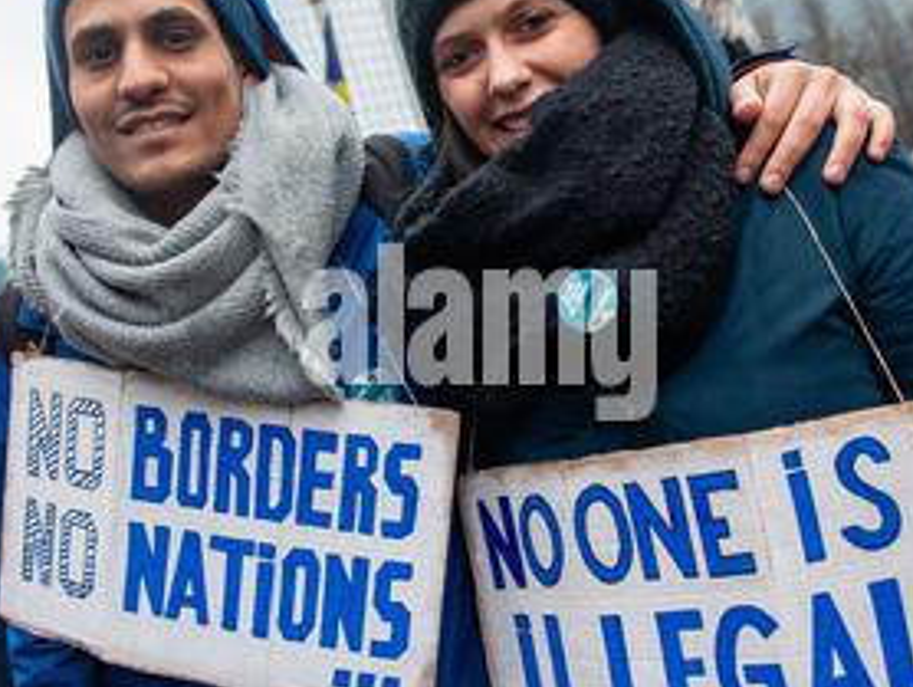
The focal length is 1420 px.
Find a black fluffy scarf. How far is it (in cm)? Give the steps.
Location: (592, 205)
Edge pixels: (422, 317), (711, 113)
Span in the image = √((711 − 422)² + (317 − 113)²) = 354 px
True span ≈ 30.4 cm
Distance from the camera = focal length × true span / span in the image = 1420 × 30.4 / 354 = 121.9 cm
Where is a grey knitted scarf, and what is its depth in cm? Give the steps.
Location: (205, 258)
Edge pixels: (41, 310), (356, 195)
Span in the image = √((356 − 41)² + (310 − 195)²) = 335 px
True span ≈ 32.0 cm
Distance from the camera = focal length × true span / span in the image = 1420 × 32.0 / 335 = 135.6 cm
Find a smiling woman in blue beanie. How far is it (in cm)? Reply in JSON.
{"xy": [776, 336], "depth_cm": 120.0}
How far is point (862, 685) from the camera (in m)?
1.18
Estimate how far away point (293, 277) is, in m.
1.32
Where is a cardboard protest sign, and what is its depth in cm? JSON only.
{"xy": [737, 613], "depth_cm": 122.1}
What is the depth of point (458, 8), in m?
1.35
